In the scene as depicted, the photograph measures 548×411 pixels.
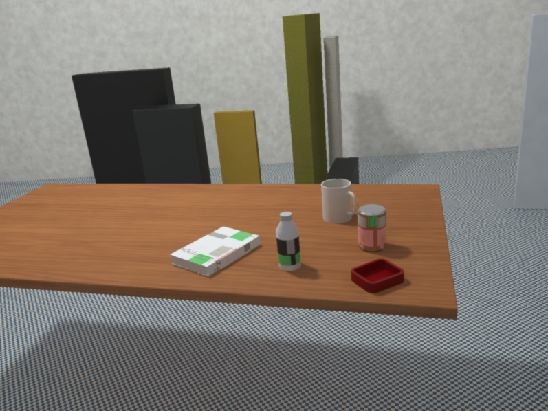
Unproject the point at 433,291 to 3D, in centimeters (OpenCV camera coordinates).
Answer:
(35.5, 19.2, 108.2)

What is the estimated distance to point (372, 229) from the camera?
125.5 cm

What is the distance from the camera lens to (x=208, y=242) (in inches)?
53.64

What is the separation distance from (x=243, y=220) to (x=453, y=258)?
5.316ft

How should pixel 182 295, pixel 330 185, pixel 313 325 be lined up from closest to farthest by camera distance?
pixel 182 295
pixel 330 185
pixel 313 325

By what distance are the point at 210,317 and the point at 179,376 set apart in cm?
42.2

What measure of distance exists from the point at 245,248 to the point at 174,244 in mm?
239

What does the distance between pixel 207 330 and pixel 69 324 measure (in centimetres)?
73.6

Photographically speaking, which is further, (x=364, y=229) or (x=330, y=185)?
(x=330, y=185)

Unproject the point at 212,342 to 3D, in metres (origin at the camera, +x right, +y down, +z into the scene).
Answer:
(-0.280, 0.620, 2.199)

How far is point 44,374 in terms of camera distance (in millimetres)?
2093

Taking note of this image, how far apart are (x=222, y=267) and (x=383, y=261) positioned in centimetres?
41.1

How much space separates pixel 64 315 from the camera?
252.5 cm

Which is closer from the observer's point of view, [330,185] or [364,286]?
[364,286]

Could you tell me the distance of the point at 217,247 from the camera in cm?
132.4

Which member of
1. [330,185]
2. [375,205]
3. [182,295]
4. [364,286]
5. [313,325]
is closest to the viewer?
[364,286]

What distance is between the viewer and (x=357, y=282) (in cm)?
113.0

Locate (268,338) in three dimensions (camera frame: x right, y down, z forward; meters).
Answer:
(-0.025, 0.600, 2.191)

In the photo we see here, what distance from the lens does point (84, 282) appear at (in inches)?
49.84

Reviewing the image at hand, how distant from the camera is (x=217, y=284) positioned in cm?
119.6

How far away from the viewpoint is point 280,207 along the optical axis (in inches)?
64.57

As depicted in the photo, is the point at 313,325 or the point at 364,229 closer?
the point at 364,229

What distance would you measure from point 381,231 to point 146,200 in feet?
3.126
